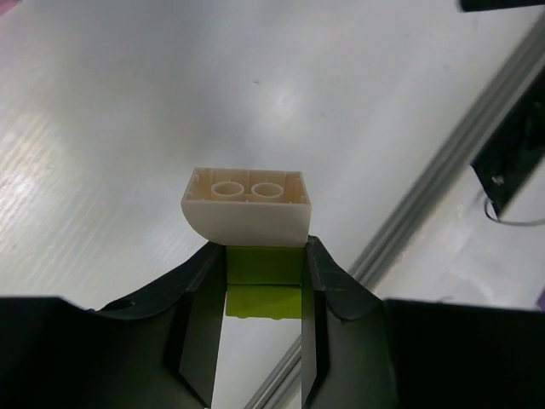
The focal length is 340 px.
Query: Is the whitish lego located at (247, 209) narrow enough to fit between the fingers when they open to 2 centimeters?
Result: No.
Query: Toward the metal rail located at (425, 196): does the yellow-green lego located at (264, 290) go closer to the camera or farther from the camera?
Result: Farther.
Query: What 3D move in camera directions (left/right, up/down, forward/back) takes the whitish lego located at (247, 209) to the position of the metal rail located at (425, 196)? (Unit: cm)
Result: 17.2 centimeters right, then 1.3 centimeters up, then 23.2 centimeters forward.
Query: Toward the yellow-green lego located at (264, 290): must the metal rail located at (425, 196) shift left or right in the frame?
Result: Left.
Query: To place the whitish lego located at (247, 209) at the yellow-green lego located at (264, 290), would a person move it down or up in the picture?
Result: Down.
